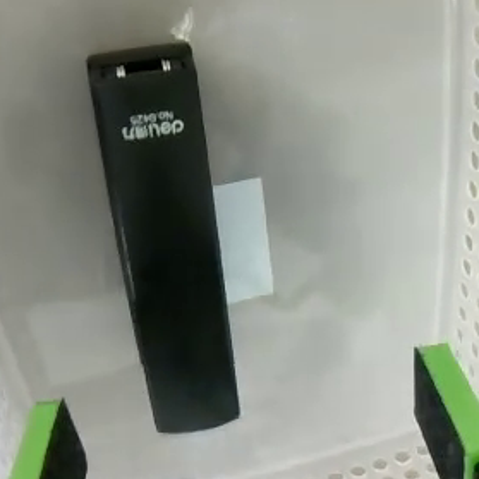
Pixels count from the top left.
Operator: Before I pick it up, is the stapler at 163,244 wider than 1.7 inches?
[A] No
[B] Yes
Robot: A
Operator: Along the viewing direction, how far away is the stapler at 163,244?
[A] 7.5 inches
[B] 27.4 inches
[C] 11.6 inches
[D] 17.8 inches
Robot: A
